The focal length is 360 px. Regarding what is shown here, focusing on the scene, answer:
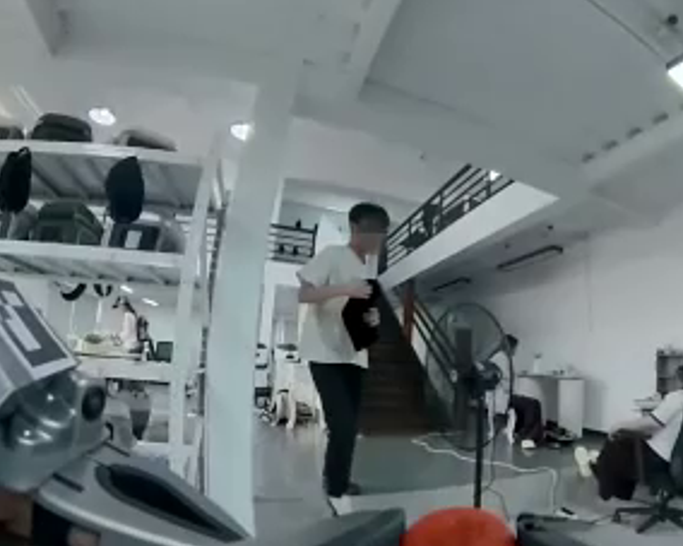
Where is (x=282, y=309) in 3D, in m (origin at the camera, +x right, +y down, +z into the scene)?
(-1.176, 0.698, 7.419)

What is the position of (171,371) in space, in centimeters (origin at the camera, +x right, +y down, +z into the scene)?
(-65.8, 35.2, 137.4)

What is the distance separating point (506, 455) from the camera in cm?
269.7

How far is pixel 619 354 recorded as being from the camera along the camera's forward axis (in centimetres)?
307.1

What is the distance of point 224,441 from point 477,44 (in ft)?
8.408

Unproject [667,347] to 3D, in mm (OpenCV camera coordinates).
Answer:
(3100, 644, 2508)

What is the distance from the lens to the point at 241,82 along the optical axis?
7.321 ft

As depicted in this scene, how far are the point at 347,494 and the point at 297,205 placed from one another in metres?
7.329

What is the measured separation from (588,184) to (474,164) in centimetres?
104.0

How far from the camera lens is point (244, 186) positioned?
2081 millimetres

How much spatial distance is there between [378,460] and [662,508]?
2212 millimetres

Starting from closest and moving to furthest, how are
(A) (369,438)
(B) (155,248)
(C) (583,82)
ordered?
(B) (155,248) → (C) (583,82) → (A) (369,438)

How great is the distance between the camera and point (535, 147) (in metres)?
2.638

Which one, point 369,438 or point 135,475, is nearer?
point 135,475

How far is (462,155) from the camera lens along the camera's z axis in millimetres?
2619

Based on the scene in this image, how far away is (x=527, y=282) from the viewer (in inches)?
190.16

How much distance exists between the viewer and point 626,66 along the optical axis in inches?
63.59

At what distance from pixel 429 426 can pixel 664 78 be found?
4345 mm

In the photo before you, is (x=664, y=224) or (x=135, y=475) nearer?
(x=135, y=475)

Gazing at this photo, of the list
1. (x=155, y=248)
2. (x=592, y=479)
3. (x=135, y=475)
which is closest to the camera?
(x=135, y=475)

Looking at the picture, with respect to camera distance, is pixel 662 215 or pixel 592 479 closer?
pixel 592 479

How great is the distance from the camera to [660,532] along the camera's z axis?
1306mm

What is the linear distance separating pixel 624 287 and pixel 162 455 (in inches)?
168.95
